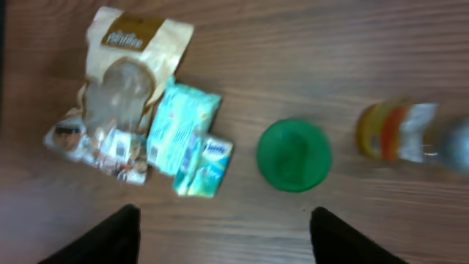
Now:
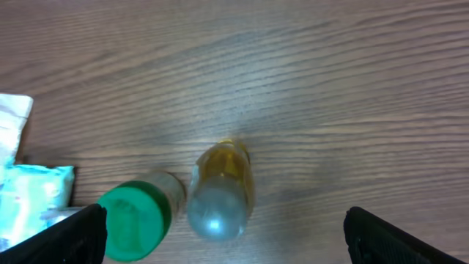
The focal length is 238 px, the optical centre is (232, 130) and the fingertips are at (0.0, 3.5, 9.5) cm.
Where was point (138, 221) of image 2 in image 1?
[305, 157]
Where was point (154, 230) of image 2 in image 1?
[320, 167]
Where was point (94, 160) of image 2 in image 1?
[237, 96]
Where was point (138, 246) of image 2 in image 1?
[300, 179]
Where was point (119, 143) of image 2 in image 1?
[266, 85]
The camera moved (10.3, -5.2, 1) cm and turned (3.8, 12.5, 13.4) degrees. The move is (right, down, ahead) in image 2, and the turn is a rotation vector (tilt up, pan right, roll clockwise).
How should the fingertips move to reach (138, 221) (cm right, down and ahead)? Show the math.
In image 1: (305, 157)
Lens distortion: small
With the camera's turn undone = (305, 157) rotated by (-3.8, -12.5, -13.4) degrees = (258, 160)
Disparity in x = 258 - 138 = 120 px
Pixels from centre = 258 - 232 = 26 px
Depth = (focal length × move right - pixels from centre × move ahead) / disparity = (238 × 10.3 - 26 × 1) / 120 = (2451.4 - 26) / 120 = 2425.4 / 120 = 20.2 cm
Right of the camera = (x - centre x) × depth / focal length = (138 - 232) × 20.2 / 238 = -8.0 cm
Down from the camera = (y - centre y) × depth / focal length = (221 - 130) × 20.2 / 238 = 7.7 cm
Offset = (right, down, depth) - fingertips = (-8.0, 7.7, 20.2) - (0.0, 3.5, 9.5) = (-8.0, 4.2, 10.7) cm
Would closing now pinch that exact spot? no
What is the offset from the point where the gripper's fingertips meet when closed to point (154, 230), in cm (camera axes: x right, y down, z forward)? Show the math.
In image 1: (320, 167)
Lens distortion: small
With the camera's turn undone = (320, 167) rotated by (-3.8, -12.5, -13.4) degrees = (273, 166)
Disparity in x = 273 - 154 = 119 px
Pixels from centre = 273 - 232 = 41 px
Depth = (focal length × move right - pixels from centre × move ahead) / disparity = (238 × 10.3 - 41 × 1) / 119 = (2451.4 - 41) / 119 = 2410.4 / 119 = 20.3 cm
Right of the camera = (x - centre x) × depth / focal length = (154 - 232) × 20.3 / 238 = -6.7 cm
Down from the camera = (y - centre y) × depth / focal length = (230 - 130) × 20.3 / 238 = 8.5 cm
Offset = (right, down, depth) - fingertips = (-6.7, 8.5, 20.3) - (0.0, 3.5, 9.5) = (-6.7, 5.0, 10.8) cm
Would closing now pinch that exact spot? no
